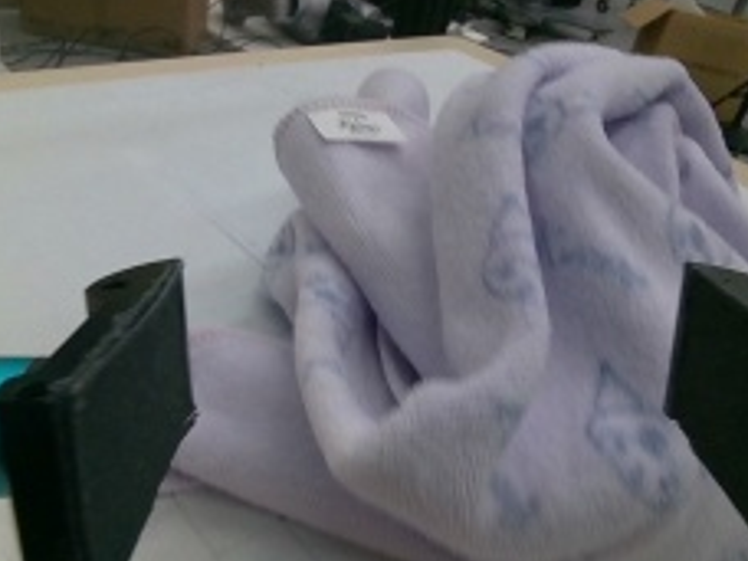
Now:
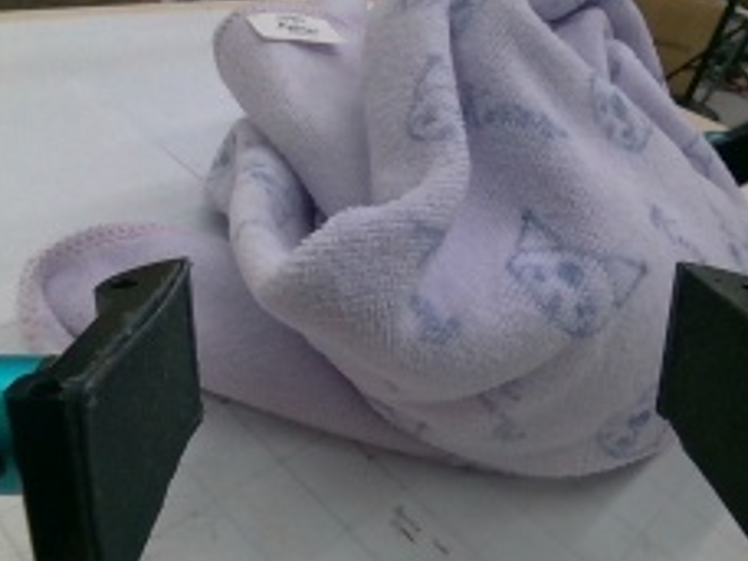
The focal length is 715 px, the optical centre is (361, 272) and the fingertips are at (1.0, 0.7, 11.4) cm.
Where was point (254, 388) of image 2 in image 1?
[312, 510]
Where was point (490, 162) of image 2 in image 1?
[565, 305]
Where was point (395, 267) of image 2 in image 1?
[476, 450]
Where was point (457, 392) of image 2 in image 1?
out of view
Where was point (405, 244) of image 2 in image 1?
[486, 425]
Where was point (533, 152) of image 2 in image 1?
[611, 302]
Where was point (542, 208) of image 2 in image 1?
[621, 362]
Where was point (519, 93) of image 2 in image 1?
[597, 235]
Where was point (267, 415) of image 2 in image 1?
[325, 536]
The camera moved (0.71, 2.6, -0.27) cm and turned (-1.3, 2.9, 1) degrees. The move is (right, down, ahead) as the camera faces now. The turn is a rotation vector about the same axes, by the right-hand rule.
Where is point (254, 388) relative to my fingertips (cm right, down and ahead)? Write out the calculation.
Same point in image 1: (312, 510)
Lens distortion: small
Without the rotation = (312, 510) rotated by (1.3, -2.9, -1) degrees = (280, 494)
Parallax in y = 494 - 388 = 106 px
Pixels from centre = 494 - 272 = 222 px
Depth = (focal length * move down - pixels from centre * move ahead) / parallax = (715 * 2.6 - 222 * (-0.27)) / 106 = (1859 - (-59.94)) / 106 = 1918.94 / 106 = 18.1 cm
Right of the camera = (x - centre x) * depth / focal length = (254 - 361) * 18.1 / 715 = -2.7 cm
Down from the camera = (y - centre y) * depth / focal length = (388 - 272) * 18.1 / 715 = 2.9 cm
From the fingertips = (right, down, depth) - fingertips = (-2.7, 2.9, 18.1) - (1.0, 0.7, 11.4) = (-3.7, 2.2, 6.7) cm
Would the fingertips close on that exact spot? no
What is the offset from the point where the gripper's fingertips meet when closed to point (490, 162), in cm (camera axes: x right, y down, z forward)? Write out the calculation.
Same point in image 1: (565, 305)
Lens distortion: small
Without the rotation = (565, 305) rotated by (1.3, -2.9, -1) degrees = (527, 285)
Parallax in y = 285 - 162 = 123 px
Pixels from centre = 285 - 272 = 13 px
Depth = (focal length * move down - pixels from centre * move ahead) / parallax = (715 * 2.6 - 13 * (-0.27)) / 123 = (1859 - (-3.51)) / 123 = 1862.51 / 123 = 15.1 cm
Right of the camera = (x - centre x) * depth / focal length = (490 - 361) * 15.1 / 715 = 2.7 cm
Down from the camera = (y - centre y) * depth / focal length = (162 - 272) * 15.1 / 715 = -2.3 cm
From the fingertips = (right, down, depth) - fingertips = (2.7, -2.3, 15.1) - (1.0, 0.7, 11.4) = (1.7, -3.0, 3.7) cm
Would the fingertips close on that exact spot? no
